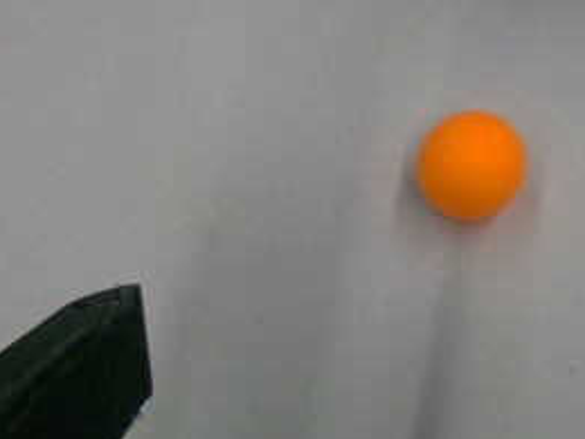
**Question:** 2 cm: is the orange ball located at <471, 160> wider than that?
1. No 2. Yes
**Answer:** 2

